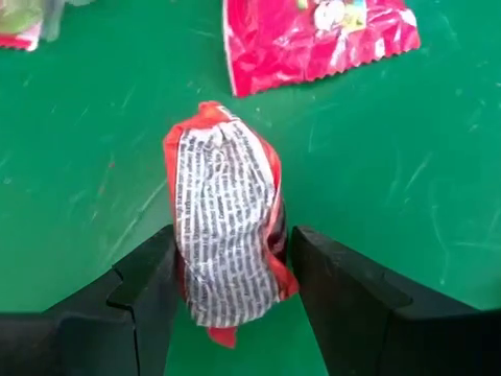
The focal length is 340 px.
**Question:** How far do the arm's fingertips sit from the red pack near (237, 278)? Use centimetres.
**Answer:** 1.9cm.

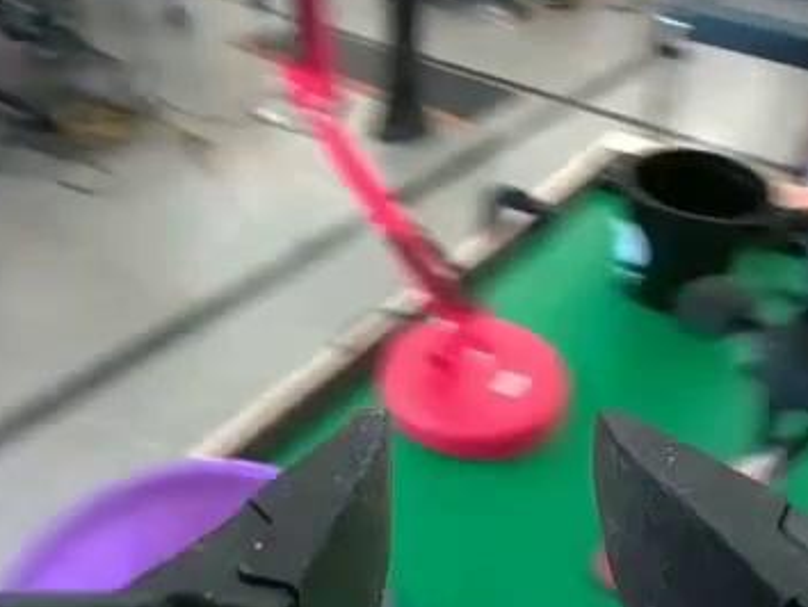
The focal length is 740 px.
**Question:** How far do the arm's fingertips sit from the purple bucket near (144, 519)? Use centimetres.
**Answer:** 31.2cm.

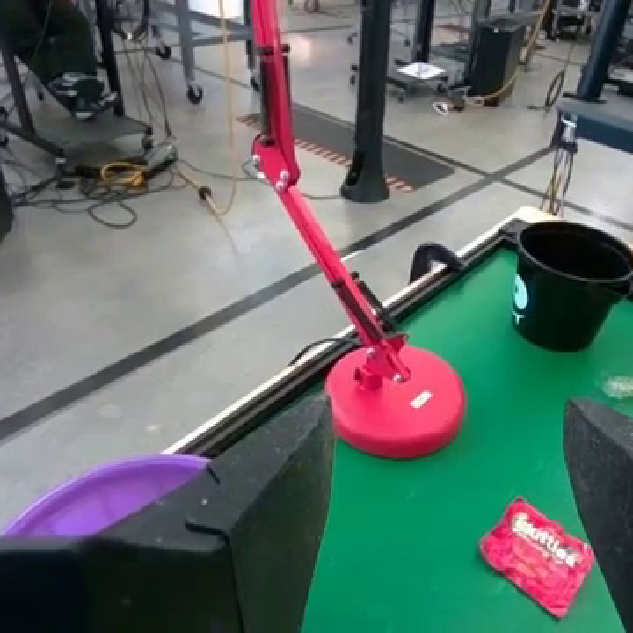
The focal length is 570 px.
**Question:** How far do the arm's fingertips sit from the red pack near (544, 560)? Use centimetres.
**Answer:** 41.7cm.

